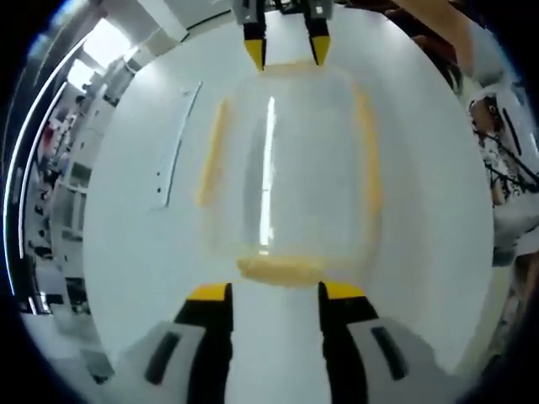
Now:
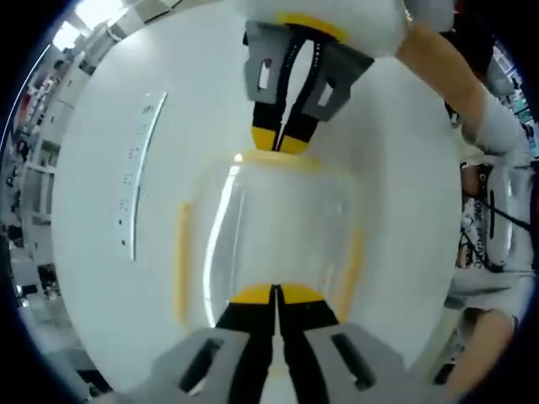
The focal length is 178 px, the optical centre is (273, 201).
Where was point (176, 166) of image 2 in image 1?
[214, 118]
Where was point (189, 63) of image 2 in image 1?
[217, 61]
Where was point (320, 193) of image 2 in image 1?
[333, 111]
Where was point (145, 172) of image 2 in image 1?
[186, 130]
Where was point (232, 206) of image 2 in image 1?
[261, 131]
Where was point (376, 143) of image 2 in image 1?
[371, 79]
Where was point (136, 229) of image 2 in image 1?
[173, 175]
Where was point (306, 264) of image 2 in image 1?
[334, 167]
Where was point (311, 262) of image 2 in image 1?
[339, 164]
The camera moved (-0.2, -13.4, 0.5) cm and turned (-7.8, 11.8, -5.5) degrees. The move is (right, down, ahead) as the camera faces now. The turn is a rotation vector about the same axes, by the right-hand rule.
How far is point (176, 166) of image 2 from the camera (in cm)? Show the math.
In image 1: (214, 118)
Lens distortion: too large to triangulate
Depth by eye ≈ 20.7 cm
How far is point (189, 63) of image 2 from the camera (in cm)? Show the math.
In image 1: (217, 61)
Lens distortion: too large to triangulate
Depth by eye ≈ 22.4 cm
